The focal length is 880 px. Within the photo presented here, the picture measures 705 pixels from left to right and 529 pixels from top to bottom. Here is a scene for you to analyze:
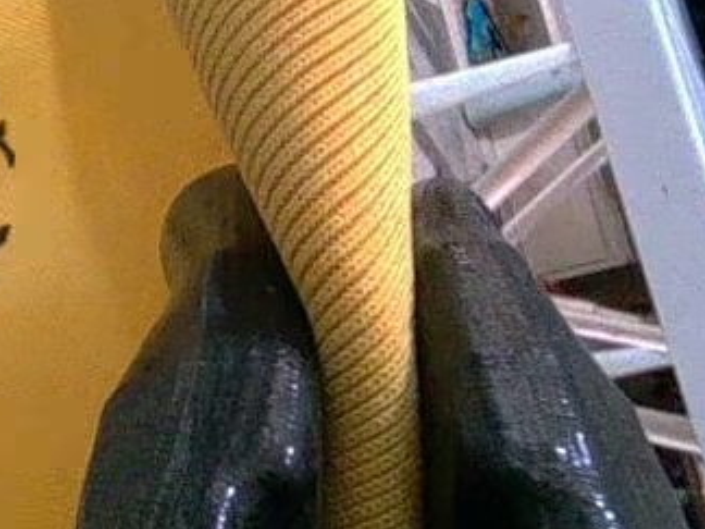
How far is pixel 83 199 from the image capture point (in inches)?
4.69

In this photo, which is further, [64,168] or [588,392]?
[64,168]

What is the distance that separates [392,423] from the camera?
2.68 inches

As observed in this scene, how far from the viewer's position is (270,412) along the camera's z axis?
0.062 m

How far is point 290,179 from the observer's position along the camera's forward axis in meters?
0.069

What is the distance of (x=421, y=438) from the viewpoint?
6.8 cm

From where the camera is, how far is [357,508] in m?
0.068

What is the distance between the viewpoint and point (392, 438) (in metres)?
0.068

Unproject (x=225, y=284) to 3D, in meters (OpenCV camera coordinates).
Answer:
(-0.010, 0.002, 0.069)

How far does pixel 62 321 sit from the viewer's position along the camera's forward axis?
0.367ft

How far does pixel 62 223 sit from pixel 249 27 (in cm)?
6.1

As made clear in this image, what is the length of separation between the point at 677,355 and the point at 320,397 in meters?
0.417

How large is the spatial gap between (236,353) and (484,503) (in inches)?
0.78

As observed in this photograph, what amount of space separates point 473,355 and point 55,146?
3.28 inches

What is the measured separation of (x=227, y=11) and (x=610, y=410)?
0.042m

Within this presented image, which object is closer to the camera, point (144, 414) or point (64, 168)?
point (144, 414)

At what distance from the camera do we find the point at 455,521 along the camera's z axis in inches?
2.45

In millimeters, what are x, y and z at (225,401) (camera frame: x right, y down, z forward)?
(-9, 10, 61)

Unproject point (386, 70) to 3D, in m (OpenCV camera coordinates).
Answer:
(0.003, -0.016, 0.071)

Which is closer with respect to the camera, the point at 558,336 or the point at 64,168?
the point at 558,336
